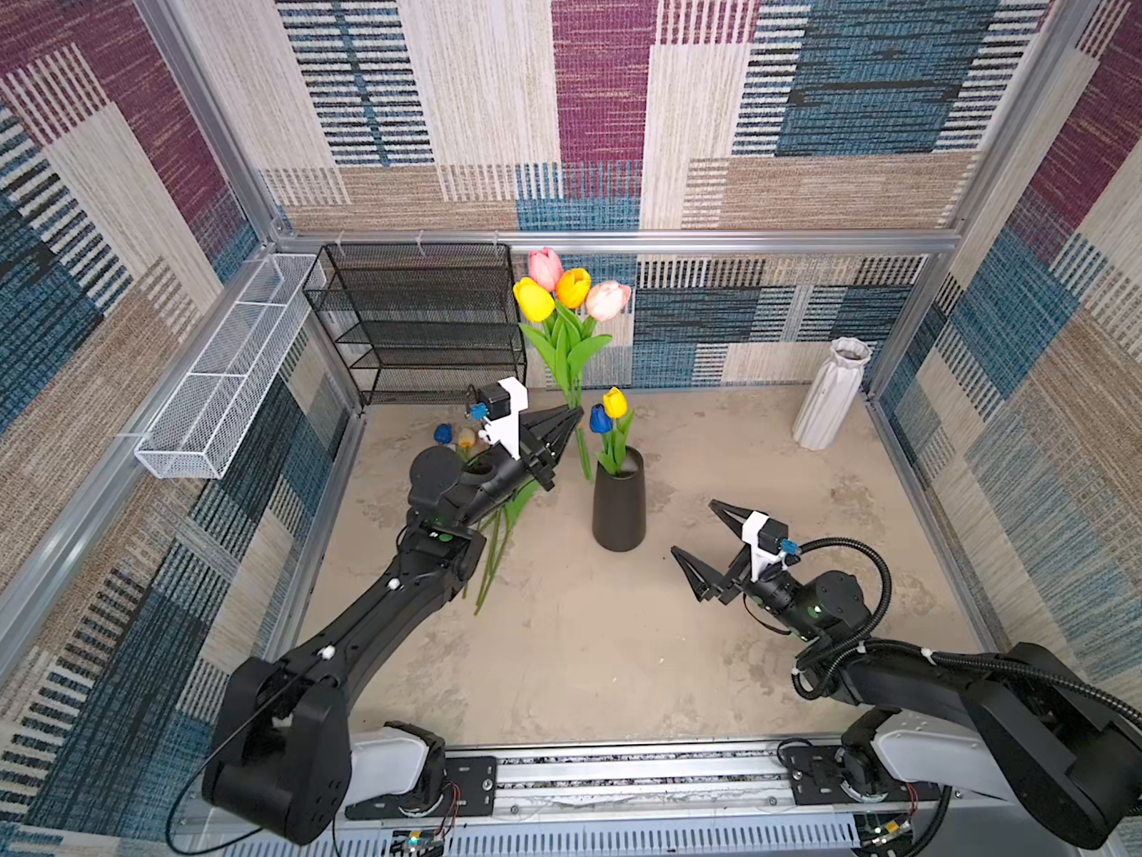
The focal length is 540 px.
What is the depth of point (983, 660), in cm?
50.3
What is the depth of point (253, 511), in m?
0.896
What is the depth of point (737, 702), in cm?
82.5
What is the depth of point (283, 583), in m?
0.973
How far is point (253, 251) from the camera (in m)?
0.917
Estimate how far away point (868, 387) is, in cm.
127.6
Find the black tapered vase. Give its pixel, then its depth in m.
(619, 505), 0.913 m
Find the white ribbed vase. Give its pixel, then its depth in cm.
(823, 411), 105.0 cm
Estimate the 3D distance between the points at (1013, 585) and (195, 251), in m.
1.360
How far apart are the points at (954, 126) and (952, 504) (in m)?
0.653
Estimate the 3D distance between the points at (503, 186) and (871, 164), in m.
0.614
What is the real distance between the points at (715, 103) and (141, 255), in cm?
81.4
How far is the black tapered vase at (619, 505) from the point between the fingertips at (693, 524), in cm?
18.2
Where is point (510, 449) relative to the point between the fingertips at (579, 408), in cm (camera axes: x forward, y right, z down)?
-5.8, -7.9, 5.2
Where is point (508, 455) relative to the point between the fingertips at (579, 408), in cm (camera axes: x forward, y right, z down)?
-4.5, -8.4, 5.9
